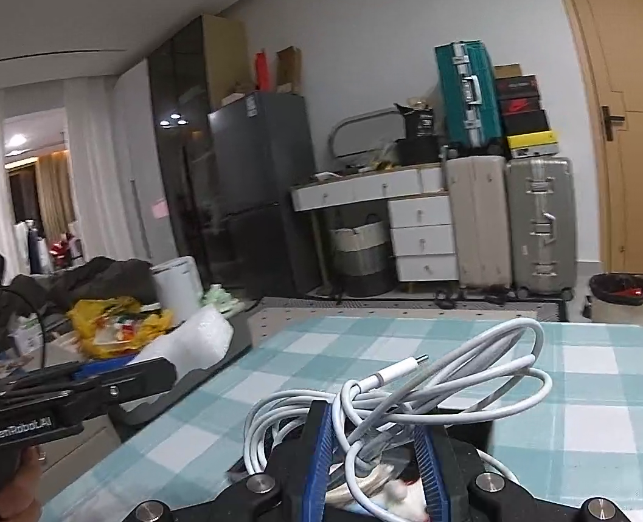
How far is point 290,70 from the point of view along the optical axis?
2.592 metres

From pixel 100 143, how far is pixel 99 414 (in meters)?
3.955

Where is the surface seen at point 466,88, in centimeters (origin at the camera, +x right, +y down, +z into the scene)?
(69.6, -91.7, 167.3)

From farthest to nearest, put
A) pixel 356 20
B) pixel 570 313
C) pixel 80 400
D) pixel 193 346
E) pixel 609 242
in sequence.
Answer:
1. pixel 356 20
2. pixel 609 242
3. pixel 570 313
4. pixel 193 346
5. pixel 80 400

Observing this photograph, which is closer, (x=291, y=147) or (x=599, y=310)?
(x=599, y=310)

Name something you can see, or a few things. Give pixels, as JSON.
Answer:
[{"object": "coiled white cable", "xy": [404, 387]}]

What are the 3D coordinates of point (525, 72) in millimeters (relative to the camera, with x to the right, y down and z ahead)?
(1147, -1196, 1799)

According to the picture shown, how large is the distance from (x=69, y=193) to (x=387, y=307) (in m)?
3.719

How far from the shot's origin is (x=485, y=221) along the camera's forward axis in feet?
5.821

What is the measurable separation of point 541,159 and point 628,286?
2.665 feet

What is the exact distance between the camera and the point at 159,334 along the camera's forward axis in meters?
1.016

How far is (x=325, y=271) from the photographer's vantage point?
8.378 feet

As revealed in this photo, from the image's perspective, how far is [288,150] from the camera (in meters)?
2.494

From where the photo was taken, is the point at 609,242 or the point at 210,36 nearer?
the point at 609,242

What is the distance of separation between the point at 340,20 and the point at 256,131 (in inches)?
40.94

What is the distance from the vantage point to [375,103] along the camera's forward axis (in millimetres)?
2354

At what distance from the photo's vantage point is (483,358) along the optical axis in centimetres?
10.5

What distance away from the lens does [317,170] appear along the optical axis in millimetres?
2730
